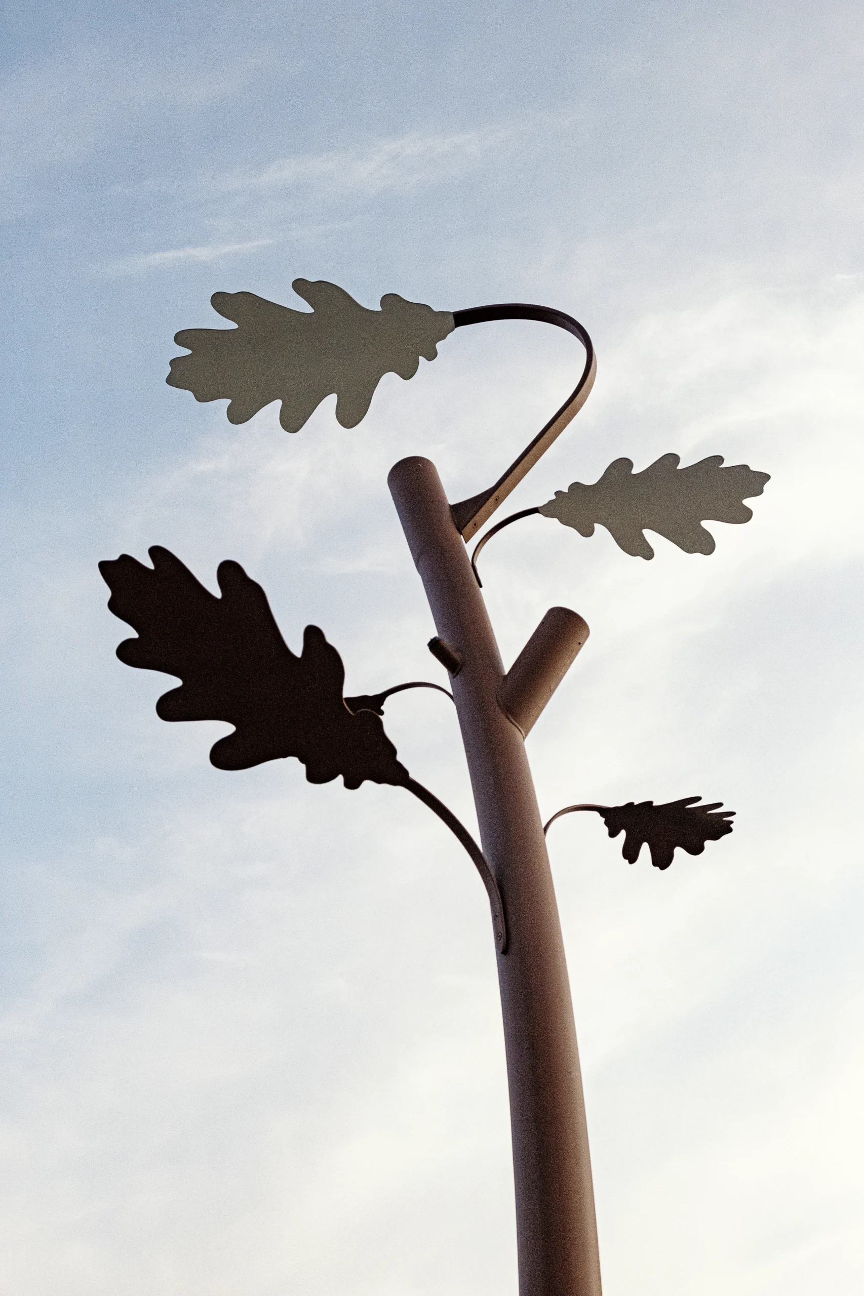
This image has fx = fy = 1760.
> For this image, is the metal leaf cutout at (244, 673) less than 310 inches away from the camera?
yes
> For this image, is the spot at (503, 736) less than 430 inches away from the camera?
yes
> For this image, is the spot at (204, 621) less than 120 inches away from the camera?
no
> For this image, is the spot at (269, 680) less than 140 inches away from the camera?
no
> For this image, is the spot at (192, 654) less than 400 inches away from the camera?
yes
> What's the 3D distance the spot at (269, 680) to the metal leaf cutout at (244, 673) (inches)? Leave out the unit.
2.6
